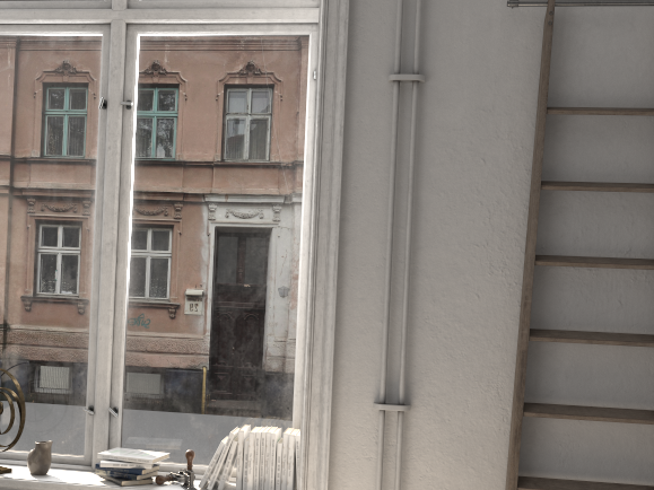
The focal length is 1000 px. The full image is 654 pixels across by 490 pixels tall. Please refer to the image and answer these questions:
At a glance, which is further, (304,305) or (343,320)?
(304,305)

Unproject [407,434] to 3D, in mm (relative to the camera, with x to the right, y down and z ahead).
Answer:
(282, 671, 3569)

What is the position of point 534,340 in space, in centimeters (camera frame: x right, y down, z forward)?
(70, 32, 345)

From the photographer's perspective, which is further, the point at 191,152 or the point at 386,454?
the point at 191,152

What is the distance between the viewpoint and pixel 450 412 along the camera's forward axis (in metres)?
3.56

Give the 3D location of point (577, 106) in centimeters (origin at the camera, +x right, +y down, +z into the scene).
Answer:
(86, -47, 357)

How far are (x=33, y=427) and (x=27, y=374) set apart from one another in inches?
9.1

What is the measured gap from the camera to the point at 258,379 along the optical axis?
4132mm

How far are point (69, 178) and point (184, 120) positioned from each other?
1.84 ft

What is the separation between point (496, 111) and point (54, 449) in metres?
2.29

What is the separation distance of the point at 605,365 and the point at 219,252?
1.59m

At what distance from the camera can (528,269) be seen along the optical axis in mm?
3459

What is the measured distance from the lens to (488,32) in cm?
361

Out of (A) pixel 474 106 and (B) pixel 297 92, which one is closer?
(A) pixel 474 106

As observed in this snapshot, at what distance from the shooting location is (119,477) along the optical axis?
3.91 metres

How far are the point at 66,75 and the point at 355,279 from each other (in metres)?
1.62

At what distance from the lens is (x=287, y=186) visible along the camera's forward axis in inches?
164

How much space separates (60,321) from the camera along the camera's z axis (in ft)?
13.8

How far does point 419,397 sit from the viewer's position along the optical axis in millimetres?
3571

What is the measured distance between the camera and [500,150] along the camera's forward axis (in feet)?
11.8

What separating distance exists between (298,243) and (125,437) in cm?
110
